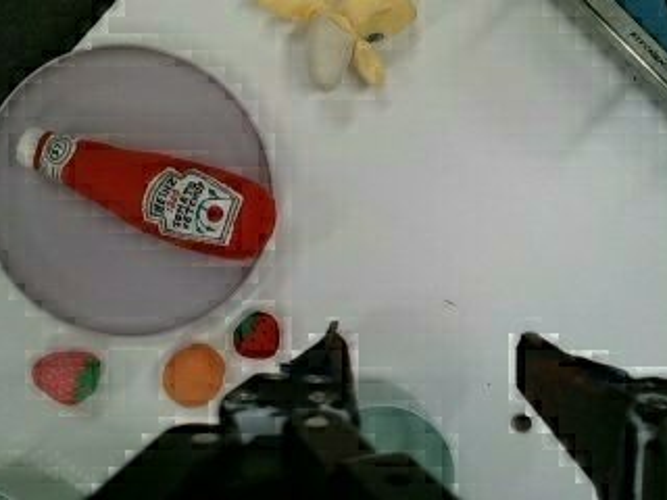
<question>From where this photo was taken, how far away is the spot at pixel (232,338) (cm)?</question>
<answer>About 56.8 centimetres.</answer>
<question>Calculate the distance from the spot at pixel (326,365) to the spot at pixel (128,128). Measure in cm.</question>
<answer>About 46.8 centimetres.</answer>
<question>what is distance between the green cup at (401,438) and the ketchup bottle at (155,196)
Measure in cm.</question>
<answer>About 28.9 centimetres.</answer>
